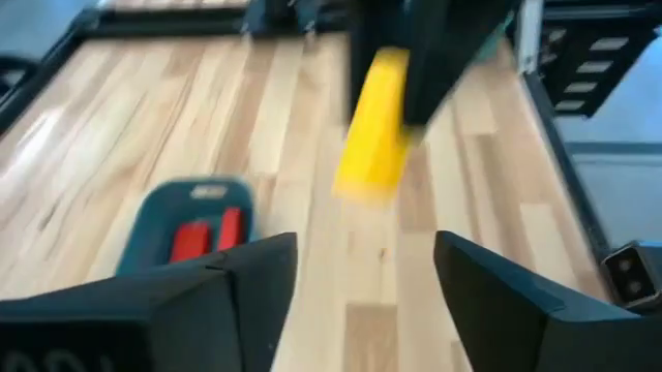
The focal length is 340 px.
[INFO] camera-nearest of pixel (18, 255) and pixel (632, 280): pixel (632, 280)
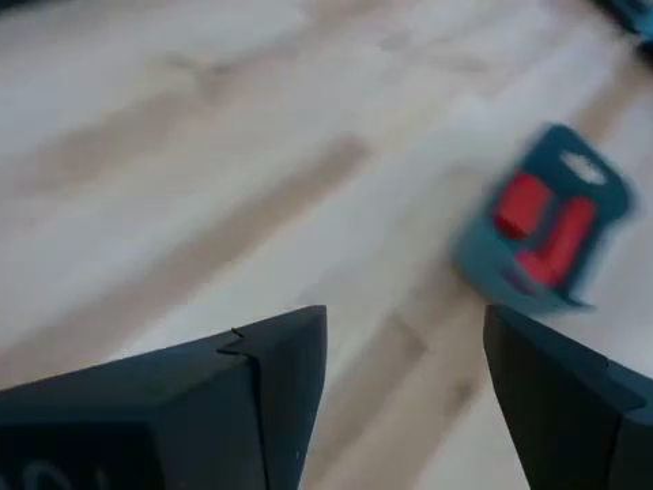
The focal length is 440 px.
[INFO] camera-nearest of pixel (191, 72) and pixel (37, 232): pixel (37, 232)
